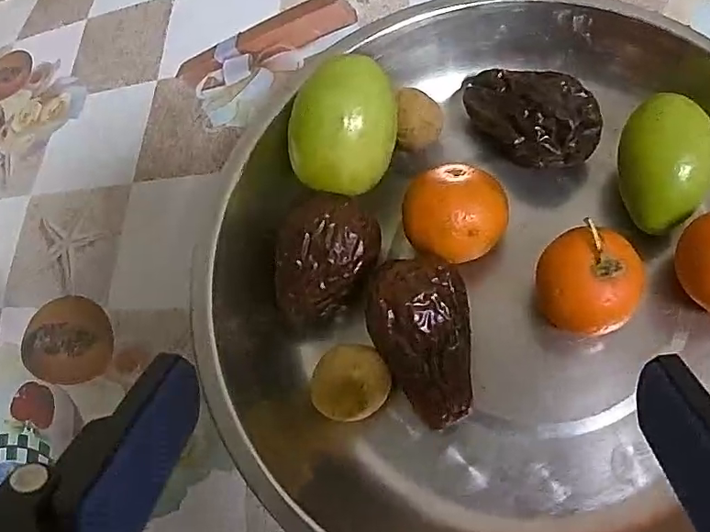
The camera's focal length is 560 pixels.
### If the column index for the orange located at (x=454, y=208) were accidentally copied from the green fruit located at (x=342, y=122), would it be too large or too small, with columns numbered left to right?
too small

### To avoid crossing, the arm entering from the image's left edge should take which object, the orange located at (x=454, y=208) or the green fruit located at (x=342, y=122)?
the green fruit

